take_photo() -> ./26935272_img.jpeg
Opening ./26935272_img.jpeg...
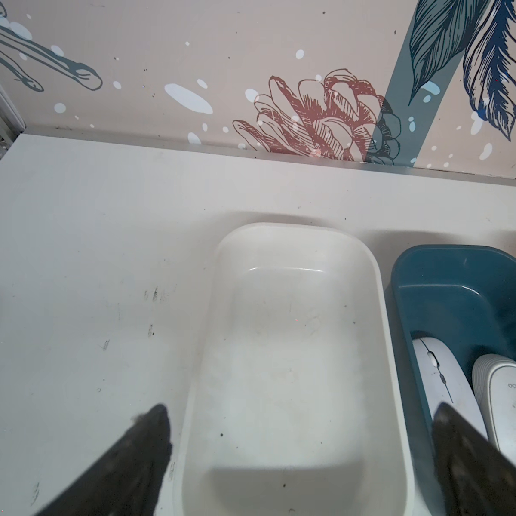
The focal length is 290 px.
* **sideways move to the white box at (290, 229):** Left by 9 mm.
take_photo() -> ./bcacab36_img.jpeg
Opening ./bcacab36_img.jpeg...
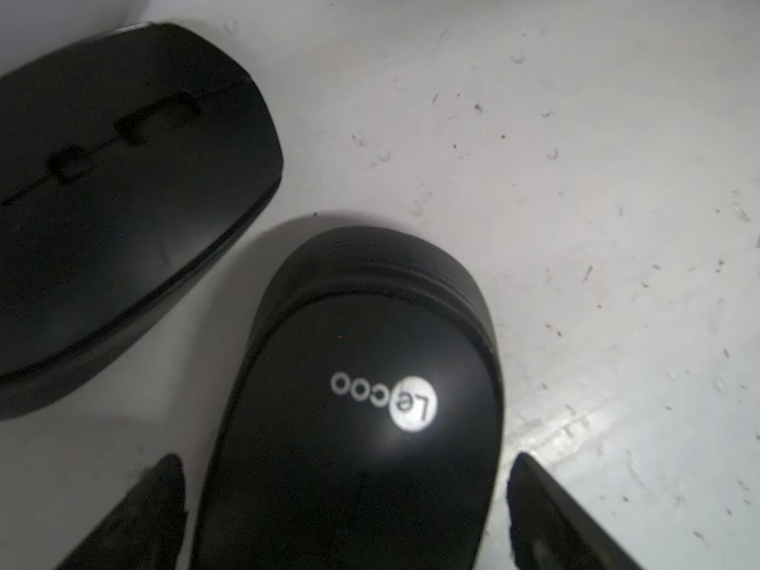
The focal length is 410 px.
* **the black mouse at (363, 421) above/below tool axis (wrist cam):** Up by 25 mm.
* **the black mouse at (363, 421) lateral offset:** Right by 4 mm.
